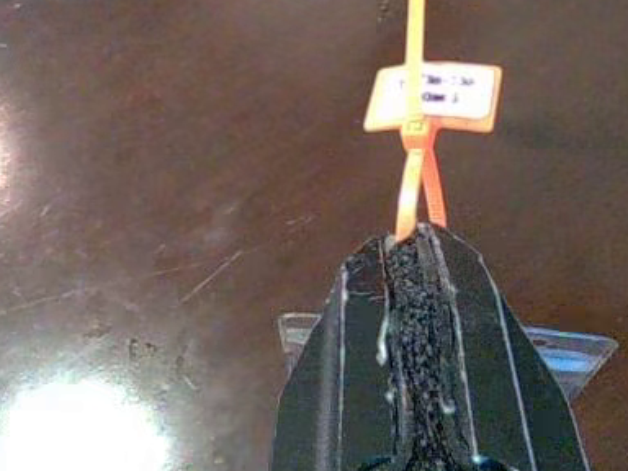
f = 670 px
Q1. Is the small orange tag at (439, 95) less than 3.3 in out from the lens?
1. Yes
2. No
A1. 2

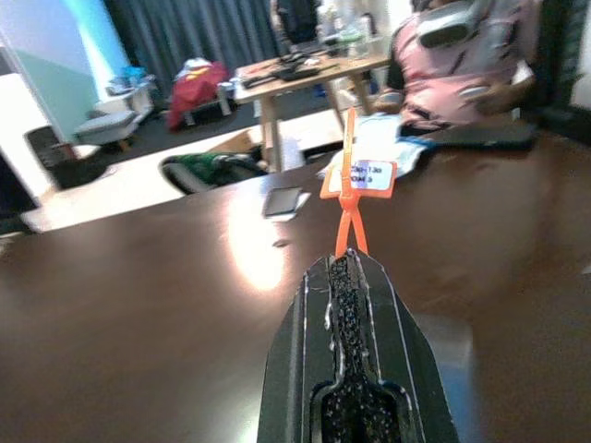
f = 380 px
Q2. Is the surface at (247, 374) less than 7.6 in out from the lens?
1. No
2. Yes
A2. 1

